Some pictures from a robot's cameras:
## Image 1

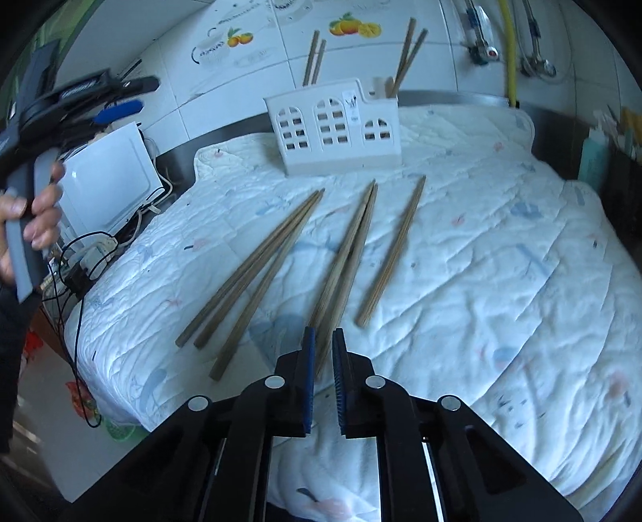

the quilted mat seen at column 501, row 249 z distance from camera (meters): 0.166
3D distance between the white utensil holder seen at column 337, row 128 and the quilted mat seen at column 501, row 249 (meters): 0.266
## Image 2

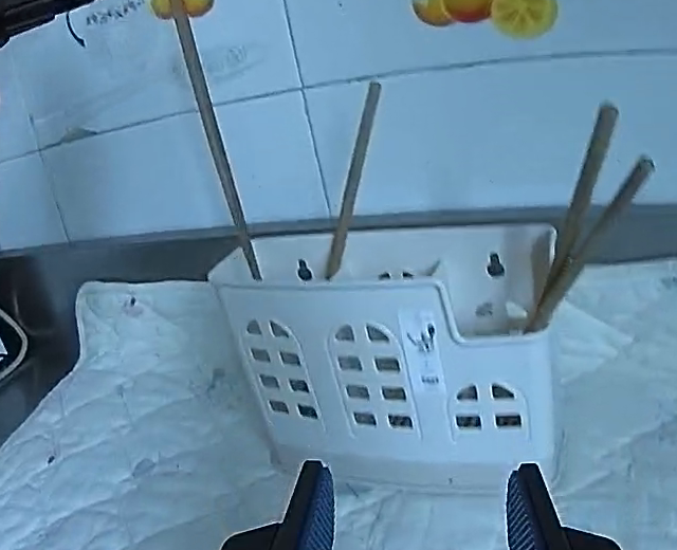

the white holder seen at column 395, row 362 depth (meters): 0.343
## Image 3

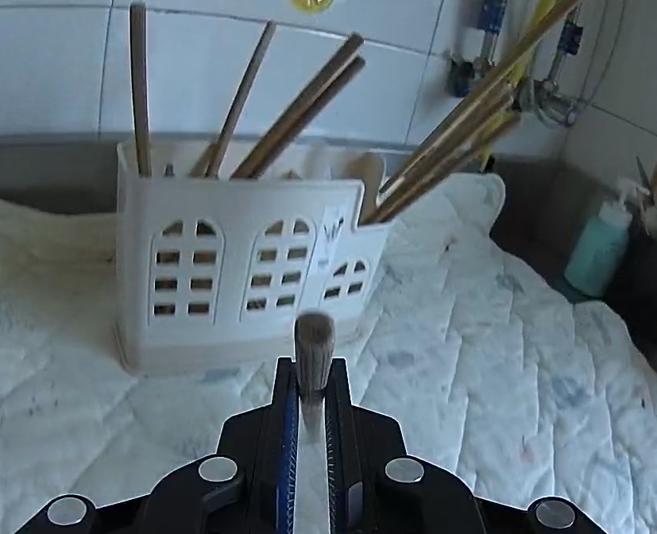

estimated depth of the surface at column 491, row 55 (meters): 0.486
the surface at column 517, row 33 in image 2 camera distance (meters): 0.407
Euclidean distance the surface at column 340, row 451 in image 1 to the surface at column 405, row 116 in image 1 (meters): 0.496
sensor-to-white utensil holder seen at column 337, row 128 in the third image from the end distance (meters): 0.308
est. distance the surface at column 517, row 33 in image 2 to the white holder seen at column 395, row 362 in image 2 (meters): 0.237
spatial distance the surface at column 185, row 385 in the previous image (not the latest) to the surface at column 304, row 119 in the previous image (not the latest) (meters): 0.250
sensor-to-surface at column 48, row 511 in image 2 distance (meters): 0.433
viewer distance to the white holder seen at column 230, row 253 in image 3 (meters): 0.291
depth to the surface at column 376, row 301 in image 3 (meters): 0.461
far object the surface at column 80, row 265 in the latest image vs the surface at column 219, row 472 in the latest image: surface at column 80, row 265 in the latest image
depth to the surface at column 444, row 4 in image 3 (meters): 0.464
